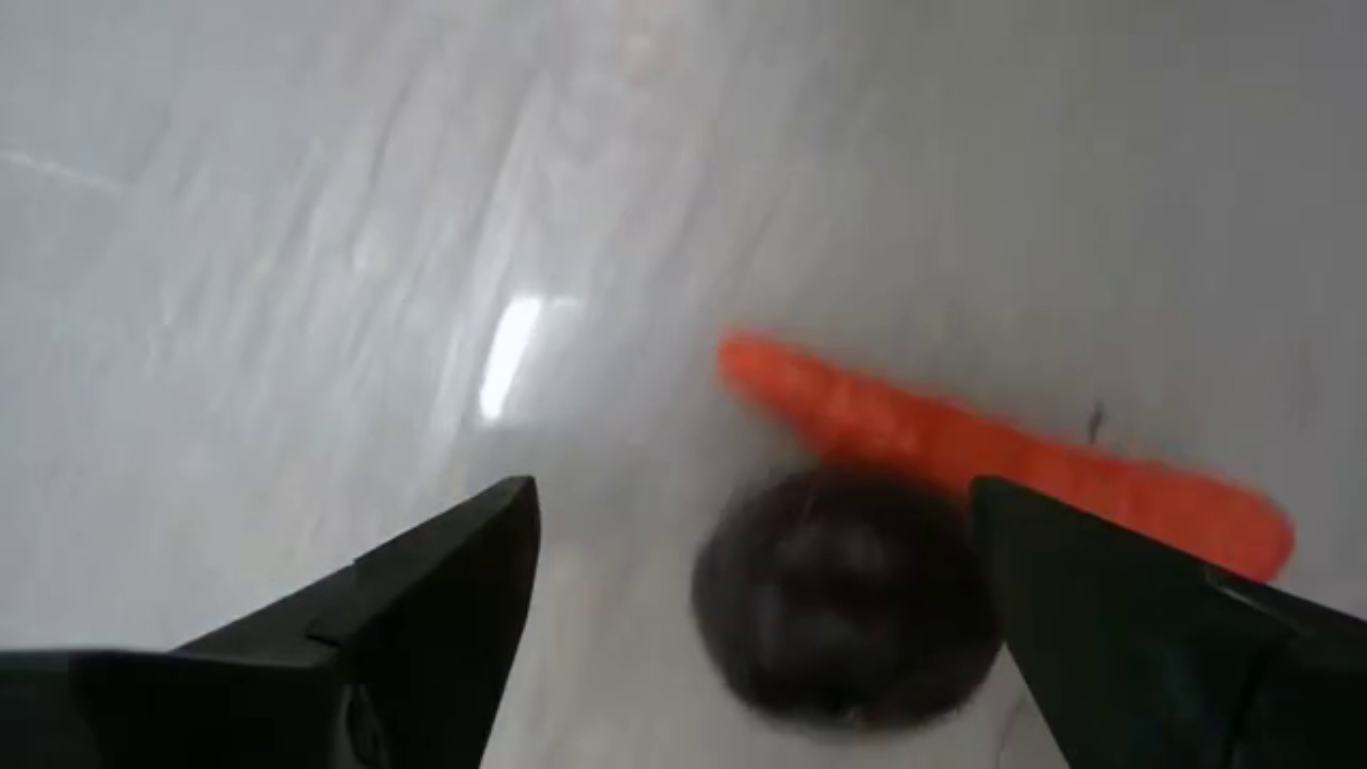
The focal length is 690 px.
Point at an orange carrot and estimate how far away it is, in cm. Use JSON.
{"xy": [866, 424], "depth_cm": 18.6}
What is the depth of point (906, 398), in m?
0.18
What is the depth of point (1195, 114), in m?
0.21
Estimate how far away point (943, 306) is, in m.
0.20
